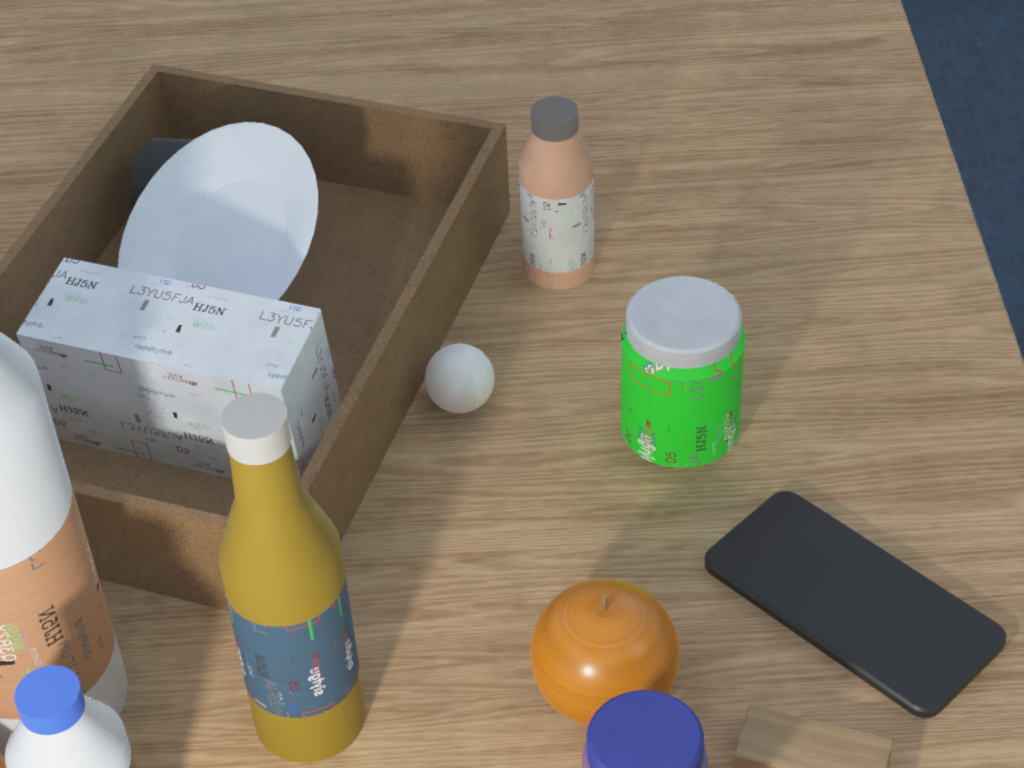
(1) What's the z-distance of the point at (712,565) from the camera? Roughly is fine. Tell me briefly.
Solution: Approximately 1.1 m.
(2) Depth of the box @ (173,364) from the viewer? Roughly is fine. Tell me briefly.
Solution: The box @ (173,364) sits about 1.1 m away.
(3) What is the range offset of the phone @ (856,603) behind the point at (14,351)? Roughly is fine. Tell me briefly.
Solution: 0.2 m farther.
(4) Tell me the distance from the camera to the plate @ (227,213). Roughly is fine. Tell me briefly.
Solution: Depth: 1.2 m.
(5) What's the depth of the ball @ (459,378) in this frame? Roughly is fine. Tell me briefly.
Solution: Approximately 1.2 m.
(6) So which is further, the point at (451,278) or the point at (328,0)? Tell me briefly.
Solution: The point at (328,0) is farther.
